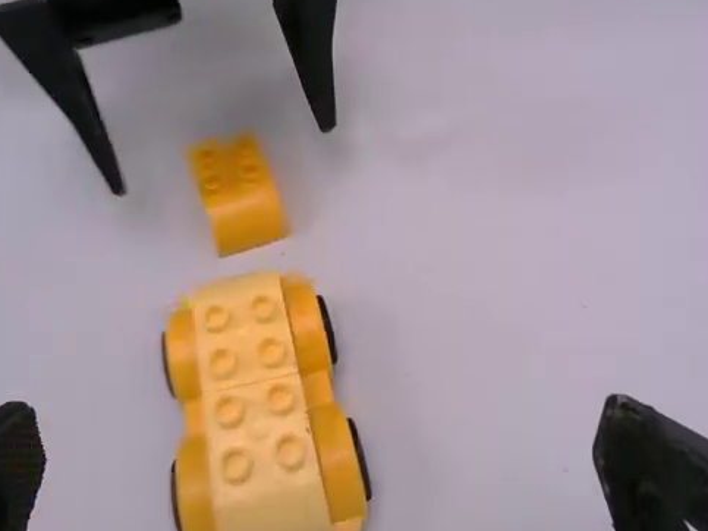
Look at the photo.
In the approach direction, what's the distance between the fingertips and the yellow studded plastic block at (230, 170) in cm? Use a full sentence.
=> Ignoring sideways offset, the yellow studded plastic block at (230, 170) is ahead of the fingertips along the gripper's axis by 17.2 cm.
What left-right shift would put the TCP in line with the yellow studded plastic block at (230, 170) in cm? Use a full sentence.
=> The side offset from the fingertips to the yellow studded plastic block at (230, 170) works out to 3.8 cm to the left.
